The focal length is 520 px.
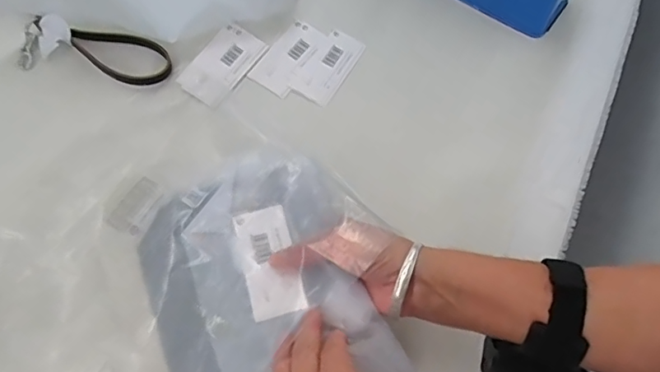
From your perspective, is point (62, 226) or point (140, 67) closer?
point (62, 226)

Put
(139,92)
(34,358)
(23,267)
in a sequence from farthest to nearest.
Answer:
(139,92) → (23,267) → (34,358)

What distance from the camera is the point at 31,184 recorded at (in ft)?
1.51

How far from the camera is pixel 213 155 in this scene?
1.507 feet

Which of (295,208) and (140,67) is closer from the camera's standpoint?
(295,208)

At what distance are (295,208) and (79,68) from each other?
0.894 ft

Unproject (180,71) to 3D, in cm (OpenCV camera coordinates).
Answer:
(-14.7, -11.3, 50.6)

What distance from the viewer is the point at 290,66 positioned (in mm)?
511

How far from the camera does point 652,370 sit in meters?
0.31

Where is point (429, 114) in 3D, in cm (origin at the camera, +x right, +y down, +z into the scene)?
(10.0, -7.1, 51.4)

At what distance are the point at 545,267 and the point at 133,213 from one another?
0.31 meters

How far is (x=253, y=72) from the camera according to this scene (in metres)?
0.50

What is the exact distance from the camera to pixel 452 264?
1.152 feet

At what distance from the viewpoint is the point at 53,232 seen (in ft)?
1.44

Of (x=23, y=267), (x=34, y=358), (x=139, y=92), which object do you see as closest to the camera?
(x=34, y=358)

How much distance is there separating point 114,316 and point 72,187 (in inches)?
5.25

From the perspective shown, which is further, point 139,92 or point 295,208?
point 139,92

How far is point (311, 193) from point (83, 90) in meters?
0.26

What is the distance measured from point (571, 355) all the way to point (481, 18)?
0.36m

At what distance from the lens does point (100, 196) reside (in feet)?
1.49

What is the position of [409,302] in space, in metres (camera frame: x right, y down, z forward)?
(0.055, 0.081, 0.360)

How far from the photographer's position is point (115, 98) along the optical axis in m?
0.50

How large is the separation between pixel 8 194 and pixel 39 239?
2.26 inches
